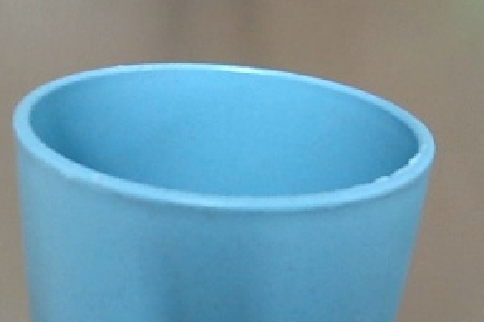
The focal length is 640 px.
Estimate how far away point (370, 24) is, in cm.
77.9
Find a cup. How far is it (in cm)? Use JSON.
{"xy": [221, 276], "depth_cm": 9.1}
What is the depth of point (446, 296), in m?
0.64
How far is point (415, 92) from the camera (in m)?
0.75
